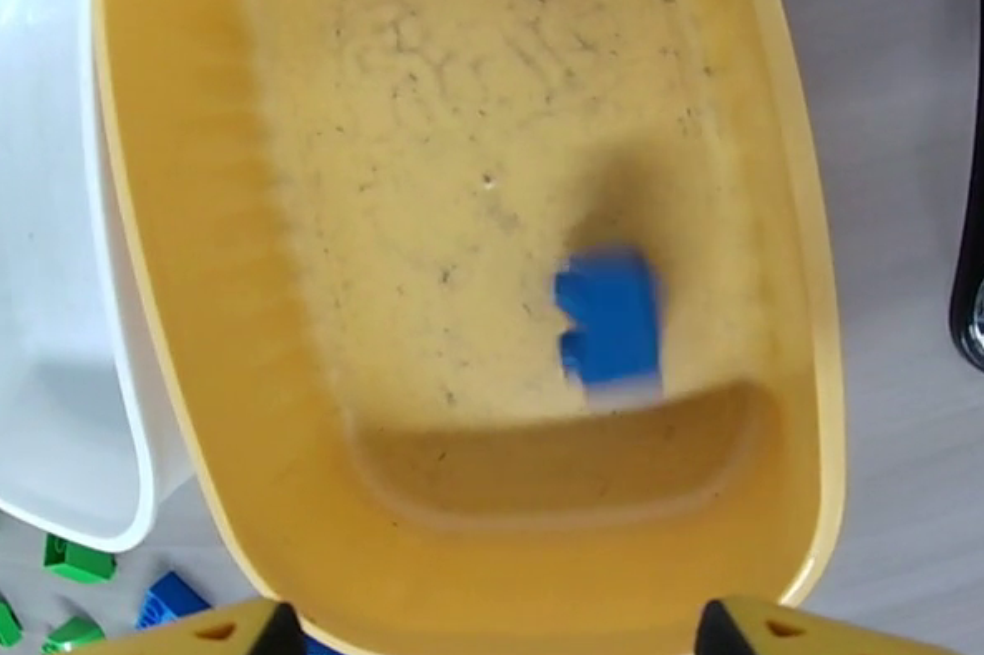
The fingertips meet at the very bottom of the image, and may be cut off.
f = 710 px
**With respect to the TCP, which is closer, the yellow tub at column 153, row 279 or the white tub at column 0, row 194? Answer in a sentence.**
If you compare the yellow tub at column 153, row 279 and the white tub at column 0, row 194, the one nearest the gripper jaws is the yellow tub.

